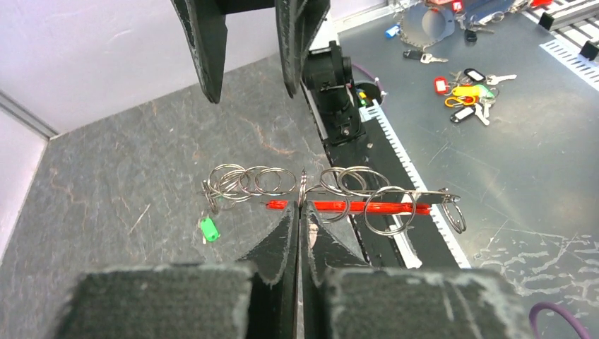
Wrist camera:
Prompt: How far off is the point at (167,227) from whoever took this picture (cm)? Digits only.
Response: 57.1

Prompt: closer to camera: the point at (576,104) or the point at (152,145)?
Response: point at (576,104)

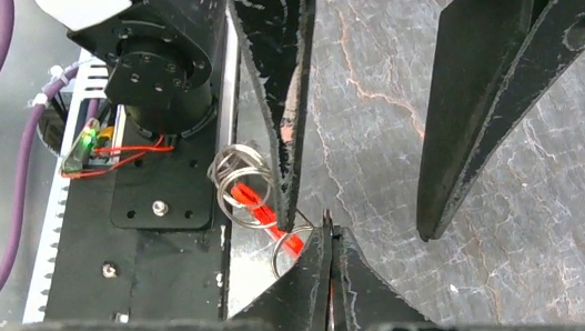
Prompt: How far off is the point at (42,103) from whoever took this picture (cm)? Digits only.
Response: 38.8

Prompt: closer to camera: the point at (122,72) or the point at (512,50)?
Response: point at (512,50)

